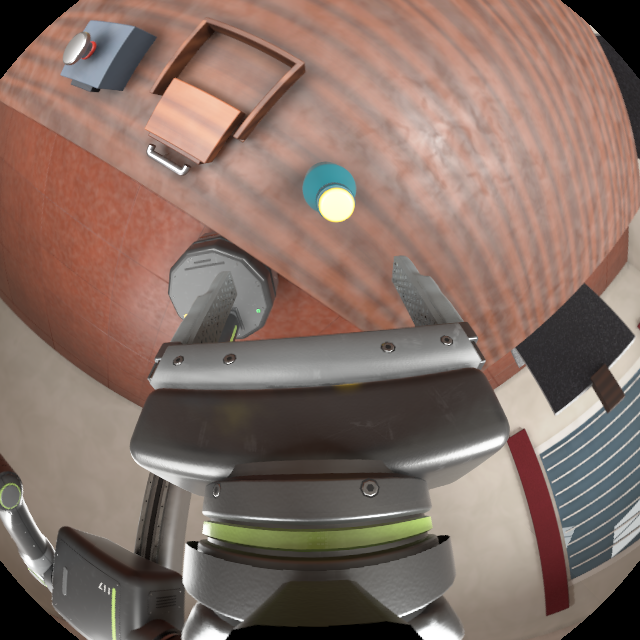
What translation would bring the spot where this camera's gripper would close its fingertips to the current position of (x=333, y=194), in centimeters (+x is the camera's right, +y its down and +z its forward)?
(1.5, -5.7, -0.8)

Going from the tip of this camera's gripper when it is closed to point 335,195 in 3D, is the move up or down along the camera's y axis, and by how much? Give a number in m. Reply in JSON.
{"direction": "up", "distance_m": 0.056}

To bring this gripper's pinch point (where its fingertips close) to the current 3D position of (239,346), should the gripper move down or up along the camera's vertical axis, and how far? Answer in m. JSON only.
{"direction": "down", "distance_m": 0.040}

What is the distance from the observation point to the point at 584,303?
1.768 ft

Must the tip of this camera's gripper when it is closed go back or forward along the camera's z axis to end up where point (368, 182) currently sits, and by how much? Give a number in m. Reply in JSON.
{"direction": "forward", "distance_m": 0.129}

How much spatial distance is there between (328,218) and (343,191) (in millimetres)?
23

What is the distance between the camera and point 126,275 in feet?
3.822

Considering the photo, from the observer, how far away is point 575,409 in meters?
1.235

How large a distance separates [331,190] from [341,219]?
23 millimetres

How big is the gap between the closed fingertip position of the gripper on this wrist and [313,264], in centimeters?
21.8

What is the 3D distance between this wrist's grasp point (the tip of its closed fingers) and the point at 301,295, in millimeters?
1171

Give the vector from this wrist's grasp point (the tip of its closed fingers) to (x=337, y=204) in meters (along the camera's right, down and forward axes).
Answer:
(0.018, -0.051, -0.003)

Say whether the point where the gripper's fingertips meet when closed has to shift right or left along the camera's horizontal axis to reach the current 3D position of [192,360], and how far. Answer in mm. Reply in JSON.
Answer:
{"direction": "left", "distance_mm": 38}

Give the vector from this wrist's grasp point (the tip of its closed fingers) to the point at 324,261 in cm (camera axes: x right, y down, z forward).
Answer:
(1.2, -6.0, 20.7)

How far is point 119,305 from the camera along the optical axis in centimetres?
130.4

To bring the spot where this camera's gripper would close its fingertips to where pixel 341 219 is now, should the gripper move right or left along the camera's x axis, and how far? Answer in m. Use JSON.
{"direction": "right", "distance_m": 0.021}

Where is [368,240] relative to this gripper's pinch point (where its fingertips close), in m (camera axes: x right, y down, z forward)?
(0.079, -0.089, 0.186)

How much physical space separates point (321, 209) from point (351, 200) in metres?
0.022

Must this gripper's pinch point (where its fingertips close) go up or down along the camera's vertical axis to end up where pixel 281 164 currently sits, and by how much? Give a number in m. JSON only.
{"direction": "up", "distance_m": 0.176}

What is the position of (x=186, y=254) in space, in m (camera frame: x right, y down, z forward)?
(-0.551, -0.270, 0.866)
